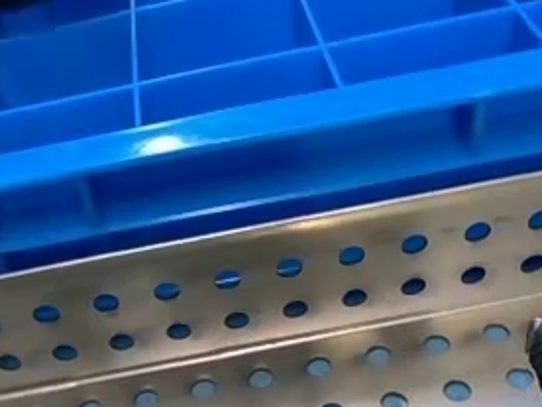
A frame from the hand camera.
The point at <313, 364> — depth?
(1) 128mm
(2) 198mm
2
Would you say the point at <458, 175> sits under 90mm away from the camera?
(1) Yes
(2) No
2
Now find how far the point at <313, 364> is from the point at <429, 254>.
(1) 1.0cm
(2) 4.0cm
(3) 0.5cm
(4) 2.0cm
2
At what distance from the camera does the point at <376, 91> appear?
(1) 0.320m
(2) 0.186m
2
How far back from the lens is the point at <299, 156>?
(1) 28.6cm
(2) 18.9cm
2
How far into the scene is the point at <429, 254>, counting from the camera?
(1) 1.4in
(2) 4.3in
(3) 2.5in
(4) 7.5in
4
